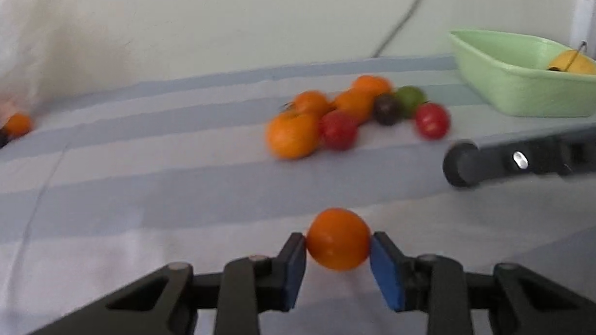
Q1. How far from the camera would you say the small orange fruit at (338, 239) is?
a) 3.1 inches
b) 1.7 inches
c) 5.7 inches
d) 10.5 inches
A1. c

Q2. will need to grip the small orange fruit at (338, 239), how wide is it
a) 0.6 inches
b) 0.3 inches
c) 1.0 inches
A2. c

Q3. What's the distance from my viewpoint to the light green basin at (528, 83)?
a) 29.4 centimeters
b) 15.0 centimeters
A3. a

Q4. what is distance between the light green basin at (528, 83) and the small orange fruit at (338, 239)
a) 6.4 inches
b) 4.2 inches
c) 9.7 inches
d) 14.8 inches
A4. c

